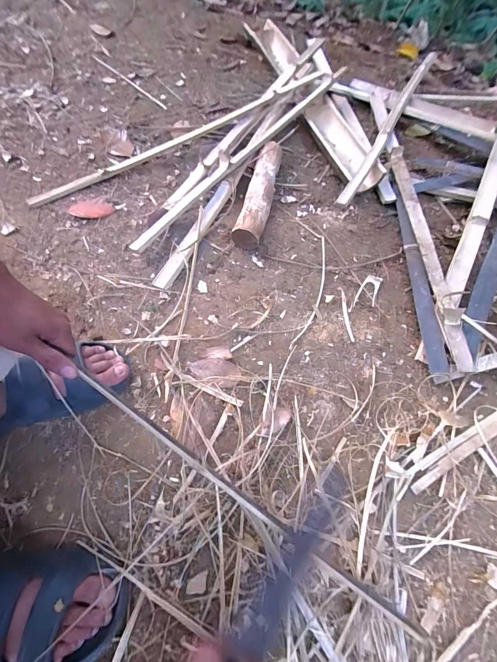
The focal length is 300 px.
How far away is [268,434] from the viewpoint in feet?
1.634

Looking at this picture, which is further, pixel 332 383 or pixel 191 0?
pixel 191 0

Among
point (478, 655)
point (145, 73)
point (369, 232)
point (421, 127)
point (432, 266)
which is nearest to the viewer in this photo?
point (478, 655)

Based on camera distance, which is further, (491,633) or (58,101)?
(58,101)

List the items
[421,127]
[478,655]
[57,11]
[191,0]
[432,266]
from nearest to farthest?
[478,655] < [432,266] < [421,127] < [57,11] < [191,0]

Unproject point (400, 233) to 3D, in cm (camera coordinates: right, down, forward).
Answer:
(36.3, -23.4, 72.5)

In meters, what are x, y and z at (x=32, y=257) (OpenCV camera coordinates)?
(-0.444, -0.151, 0.621)

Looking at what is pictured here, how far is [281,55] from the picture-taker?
3.496 feet

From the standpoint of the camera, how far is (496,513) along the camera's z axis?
47.1cm

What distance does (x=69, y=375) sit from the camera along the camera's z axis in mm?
337

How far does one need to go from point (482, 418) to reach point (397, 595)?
12.50 inches

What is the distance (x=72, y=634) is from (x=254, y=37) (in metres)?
1.617

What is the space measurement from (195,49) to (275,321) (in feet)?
3.840

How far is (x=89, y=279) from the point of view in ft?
1.999

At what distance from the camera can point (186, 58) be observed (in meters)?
1.085

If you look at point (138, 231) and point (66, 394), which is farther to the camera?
point (138, 231)

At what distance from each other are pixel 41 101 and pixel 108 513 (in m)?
1.100

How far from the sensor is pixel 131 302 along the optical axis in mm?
598

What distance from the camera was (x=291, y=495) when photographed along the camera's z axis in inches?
17.96

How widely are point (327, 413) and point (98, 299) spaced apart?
0.481m

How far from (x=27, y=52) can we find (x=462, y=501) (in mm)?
1677

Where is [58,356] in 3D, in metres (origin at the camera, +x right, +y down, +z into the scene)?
(-0.210, 0.028, 0.333)

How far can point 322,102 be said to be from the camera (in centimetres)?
85.8
